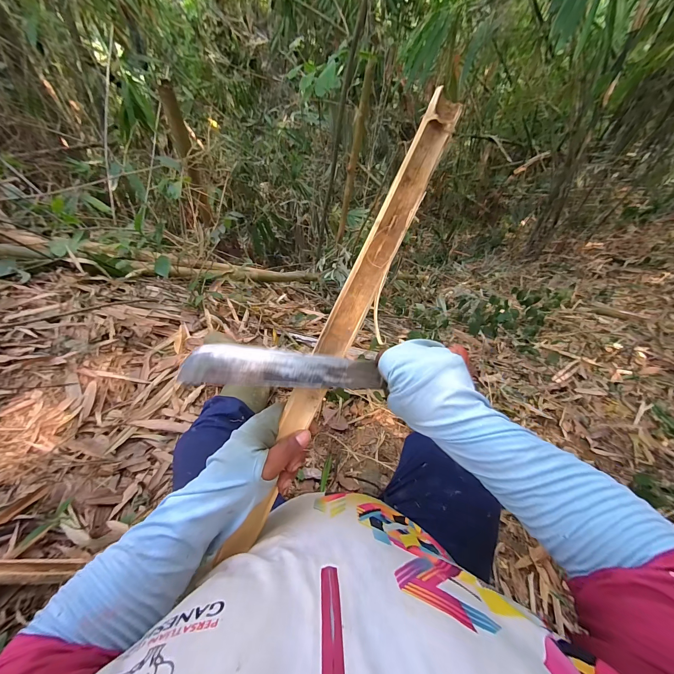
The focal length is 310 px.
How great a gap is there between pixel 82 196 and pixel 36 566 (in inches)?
86.85

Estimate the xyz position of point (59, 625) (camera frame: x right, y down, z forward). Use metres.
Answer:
(-0.240, 0.250, 0.265)

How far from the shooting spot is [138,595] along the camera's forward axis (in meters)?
0.286

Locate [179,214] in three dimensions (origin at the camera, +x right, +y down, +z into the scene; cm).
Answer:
(-110.6, -86.4, 215.5)

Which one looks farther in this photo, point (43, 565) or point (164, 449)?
point (164, 449)

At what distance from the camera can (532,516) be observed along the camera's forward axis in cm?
30.5

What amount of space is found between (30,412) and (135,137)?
2093 mm

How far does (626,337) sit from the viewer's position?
216.0cm

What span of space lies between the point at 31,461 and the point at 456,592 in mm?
986

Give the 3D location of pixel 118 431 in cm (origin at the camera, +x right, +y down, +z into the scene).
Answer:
(-59.0, 25.6, 82.8)

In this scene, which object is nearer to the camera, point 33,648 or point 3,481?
point 33,648

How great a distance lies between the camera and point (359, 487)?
78.3 centimetres

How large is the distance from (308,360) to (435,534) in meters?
0.340

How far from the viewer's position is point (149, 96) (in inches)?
80.22

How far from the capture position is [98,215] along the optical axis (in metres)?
2.077

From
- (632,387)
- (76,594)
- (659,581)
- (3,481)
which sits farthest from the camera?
(632,387)

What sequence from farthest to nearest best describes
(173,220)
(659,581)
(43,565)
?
(173,220) → (43,565) → (659,581)

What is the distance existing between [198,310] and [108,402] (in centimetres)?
45.3

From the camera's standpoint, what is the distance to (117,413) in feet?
2.858

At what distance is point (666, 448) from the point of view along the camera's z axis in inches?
53.51

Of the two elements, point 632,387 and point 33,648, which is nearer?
point 33,648

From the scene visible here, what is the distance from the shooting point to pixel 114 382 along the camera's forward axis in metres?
0.923

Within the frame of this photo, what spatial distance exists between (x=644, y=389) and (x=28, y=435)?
265.3 centimetres
